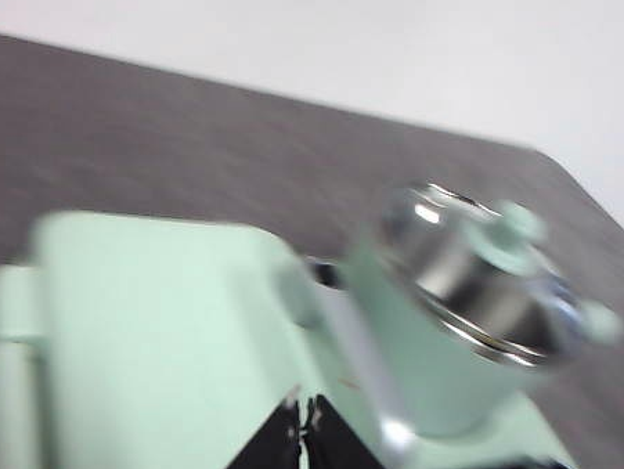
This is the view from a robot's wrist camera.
1. What is the distance between the camera and the point at column 396, row 3?
[1] 806 mm
[2] 1523 mm
[1]
2. Let me know the depth of the point at column 407, row 433.
[1] 301 mm
[2] 628 mm
[1]
3. Need the closer of the point at column 483, row 425 and the point at column 424, row 159 to the camera.
[1] the point at column 483, row 425
[2] the point at column 424, row 159
[1]
4. Is the point at column 147, row 300 more in the foreground than the point at column 621, row 98?
[1] Yes
[2] No
[1]
5. Say the depth of the point at column 547, row 144.
[1] 2767 mm
[2] 4379 mm
[3] 1748 mm
[4] 1104 mm
[4]
6. Please compute the straight-line distance between the point at column 396, row 3 and the point at column 407, row 433.
[1] 1366 mm
[2] 638 mm
[3] 6260 mm
[4] 2924 mm
[2]
